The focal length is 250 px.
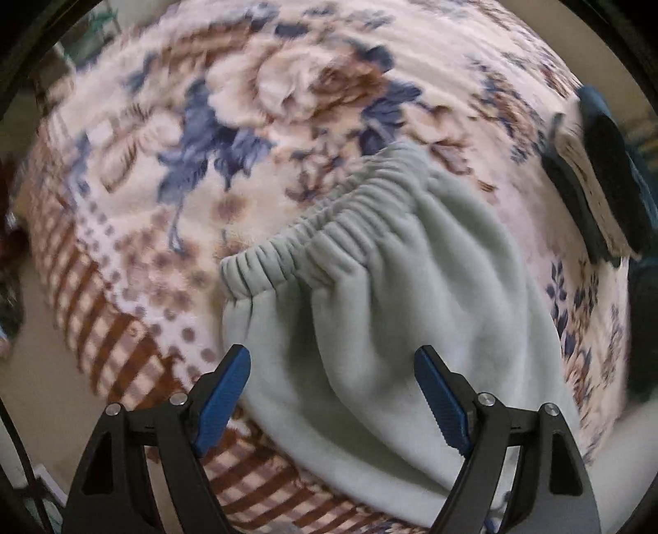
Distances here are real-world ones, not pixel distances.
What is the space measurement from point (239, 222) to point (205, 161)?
7.3cm

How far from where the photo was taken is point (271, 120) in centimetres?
21.0

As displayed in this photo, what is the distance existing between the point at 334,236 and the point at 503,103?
0.406m

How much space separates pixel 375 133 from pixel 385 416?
24.8 centimetres

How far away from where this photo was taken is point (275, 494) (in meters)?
0.177

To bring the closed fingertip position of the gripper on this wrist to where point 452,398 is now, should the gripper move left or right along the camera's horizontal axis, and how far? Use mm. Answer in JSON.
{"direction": "right", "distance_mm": 44}

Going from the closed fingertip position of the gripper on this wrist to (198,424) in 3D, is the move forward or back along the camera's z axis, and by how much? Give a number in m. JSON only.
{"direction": "back", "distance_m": 0.069}

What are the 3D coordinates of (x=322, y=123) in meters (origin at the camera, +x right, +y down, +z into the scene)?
(-0.007, -0.154, 0.217)

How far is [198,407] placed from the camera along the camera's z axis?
6.8 centimetres

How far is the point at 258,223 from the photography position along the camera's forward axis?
0.201 meters

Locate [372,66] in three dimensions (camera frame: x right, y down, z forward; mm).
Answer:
(53, -268, 232)

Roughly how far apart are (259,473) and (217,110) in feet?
1.180

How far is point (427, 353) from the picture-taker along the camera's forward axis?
107 millimetres

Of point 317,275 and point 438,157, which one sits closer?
point 317,275

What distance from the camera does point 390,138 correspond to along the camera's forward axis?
225 millimetres

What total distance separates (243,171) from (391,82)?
21.3cm

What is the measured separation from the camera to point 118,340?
166 millimetres

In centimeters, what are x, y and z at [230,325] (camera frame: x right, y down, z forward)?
(-7.0, 3.3, 16.7)

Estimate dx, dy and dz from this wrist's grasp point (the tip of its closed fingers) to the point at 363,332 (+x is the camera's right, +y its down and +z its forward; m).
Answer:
(0.019, -0.005, 0.010)

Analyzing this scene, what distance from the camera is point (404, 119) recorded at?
0.231 m

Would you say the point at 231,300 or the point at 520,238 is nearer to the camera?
the point at 231,300

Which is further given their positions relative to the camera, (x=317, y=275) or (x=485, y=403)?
(x=317, y=275)

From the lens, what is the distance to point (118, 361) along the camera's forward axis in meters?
0.164

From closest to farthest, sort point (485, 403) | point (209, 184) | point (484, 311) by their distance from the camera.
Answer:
1. point (485, 403)
2. point (484, 311)
3. point (209, 184)

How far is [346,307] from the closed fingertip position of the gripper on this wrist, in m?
0.024

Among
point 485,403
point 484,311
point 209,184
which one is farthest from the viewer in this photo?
point 209,184

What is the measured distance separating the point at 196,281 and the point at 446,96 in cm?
36.6
